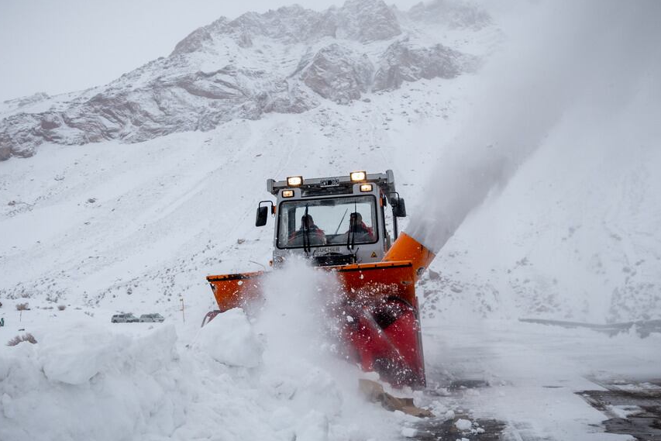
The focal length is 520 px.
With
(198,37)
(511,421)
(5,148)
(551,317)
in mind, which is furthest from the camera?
(198,37)

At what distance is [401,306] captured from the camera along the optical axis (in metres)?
6.26

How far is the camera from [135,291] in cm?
2342

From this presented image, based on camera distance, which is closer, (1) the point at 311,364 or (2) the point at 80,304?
(1) the point at 311,364

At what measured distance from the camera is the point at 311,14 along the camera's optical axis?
71263mm

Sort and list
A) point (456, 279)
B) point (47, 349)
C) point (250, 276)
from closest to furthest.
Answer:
point (47, 349)
point (250, 276)
point (456, 279)

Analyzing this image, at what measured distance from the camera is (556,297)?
62.7ft

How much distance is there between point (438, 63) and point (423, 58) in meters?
1.58

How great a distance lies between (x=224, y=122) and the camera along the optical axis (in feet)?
156

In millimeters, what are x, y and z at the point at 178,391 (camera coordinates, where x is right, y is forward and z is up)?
(-1127, 3839, -1269)

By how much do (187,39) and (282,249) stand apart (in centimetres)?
6429

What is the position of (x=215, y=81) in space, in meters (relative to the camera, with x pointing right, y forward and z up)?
(-12.00, 54.15, 14.52)

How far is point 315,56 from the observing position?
5403cm

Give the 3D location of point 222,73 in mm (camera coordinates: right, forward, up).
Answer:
(-11607, 55378, 15760)

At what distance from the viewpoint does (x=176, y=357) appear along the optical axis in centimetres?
414

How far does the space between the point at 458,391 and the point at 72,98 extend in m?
64.3

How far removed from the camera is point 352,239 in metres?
7.84

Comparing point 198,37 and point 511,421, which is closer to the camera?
point 511,421

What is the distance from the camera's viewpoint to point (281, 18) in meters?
71.2

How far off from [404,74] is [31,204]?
116 ft

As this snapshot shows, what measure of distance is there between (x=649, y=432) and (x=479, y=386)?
2511 millimetres

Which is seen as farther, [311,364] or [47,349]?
[311,364]

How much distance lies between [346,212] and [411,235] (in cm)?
115
